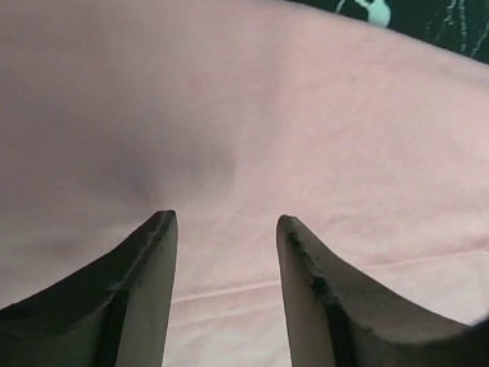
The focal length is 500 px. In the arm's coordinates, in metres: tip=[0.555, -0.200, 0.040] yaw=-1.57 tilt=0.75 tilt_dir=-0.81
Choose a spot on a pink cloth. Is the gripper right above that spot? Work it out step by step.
Pink cloth: pixel (36, 88)
Where the gripper would land: (190, 198)
Offset right in the picture ≈ -0.044 m
Offset up in the picture ≈ 0.043 m
Picture right, in the arm's axes = (cos(yaw), sin(yaw)) = (cos(-1.57), sin(-1.57)) = (0.001, -1.000)
Picture up, in the arm's axes = (-sin(yaw), cos(yaw)) = (1.000, 0.001)
Move = offset right × picture right + offset up × picture up = -0.044 × (0.001, -1.000) + 0.043 × (1.000, 0.001) = (0.043, 0.044) m
New position = tip + move = (0.555, -0.200) + (0.043, 0.044) = (0.598, -0.156) m
Length of the move = √(0.043² + 0.044²) = 0.062 m
Lined up (within 0.02 m)? 0.062 ≥ 0.02, so no
